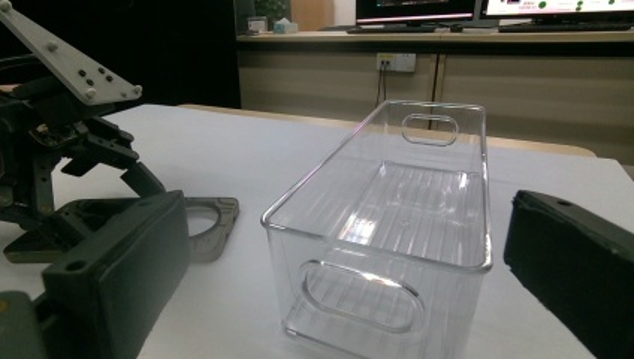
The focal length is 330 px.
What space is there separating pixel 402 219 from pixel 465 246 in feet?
0.177

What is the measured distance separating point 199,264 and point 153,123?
0.415 metres

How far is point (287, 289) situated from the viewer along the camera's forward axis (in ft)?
0.552

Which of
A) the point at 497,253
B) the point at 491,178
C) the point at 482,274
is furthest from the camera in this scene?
the point at 491,178

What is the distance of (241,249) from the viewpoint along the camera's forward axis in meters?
0.250

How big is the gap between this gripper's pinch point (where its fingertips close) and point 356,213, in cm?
17.8

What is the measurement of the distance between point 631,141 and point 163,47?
1990 mm

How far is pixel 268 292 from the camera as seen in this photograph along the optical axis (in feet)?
0.684

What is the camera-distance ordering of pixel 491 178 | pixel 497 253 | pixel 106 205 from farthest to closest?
pixel 491 178 > pixel 106 205 > pixel 497 253

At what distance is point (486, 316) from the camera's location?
187 mm

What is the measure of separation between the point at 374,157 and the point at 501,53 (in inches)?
34.71

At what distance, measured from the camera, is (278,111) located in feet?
5.966

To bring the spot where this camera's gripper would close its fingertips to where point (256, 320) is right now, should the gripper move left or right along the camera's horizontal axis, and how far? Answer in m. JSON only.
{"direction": "left", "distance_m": 0.044}

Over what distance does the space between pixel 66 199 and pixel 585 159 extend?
0.568 metres

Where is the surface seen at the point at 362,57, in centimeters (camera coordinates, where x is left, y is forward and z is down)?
(-21.5, 150.8, -56.2)

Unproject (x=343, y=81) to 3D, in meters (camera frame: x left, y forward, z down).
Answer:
(-0.131, 1.596, -0.476)

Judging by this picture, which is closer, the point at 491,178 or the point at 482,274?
the point at 482,274

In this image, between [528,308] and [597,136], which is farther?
[597,136]

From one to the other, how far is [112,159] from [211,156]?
14.3 centimetres

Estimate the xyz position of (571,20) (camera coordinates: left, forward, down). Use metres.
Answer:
(-1.090, 1.376, -0.676)

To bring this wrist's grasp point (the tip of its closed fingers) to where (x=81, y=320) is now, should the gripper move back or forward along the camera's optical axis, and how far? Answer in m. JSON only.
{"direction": "back", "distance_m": 0.056}

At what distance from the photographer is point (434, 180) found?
336 mm

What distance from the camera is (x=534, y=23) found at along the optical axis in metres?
1.451

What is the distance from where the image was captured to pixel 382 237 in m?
0.257

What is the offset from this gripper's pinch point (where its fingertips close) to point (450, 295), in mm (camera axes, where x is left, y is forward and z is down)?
(-44, 15, 39)

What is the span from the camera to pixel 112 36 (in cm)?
132.6

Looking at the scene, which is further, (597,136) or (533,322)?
(597,136)
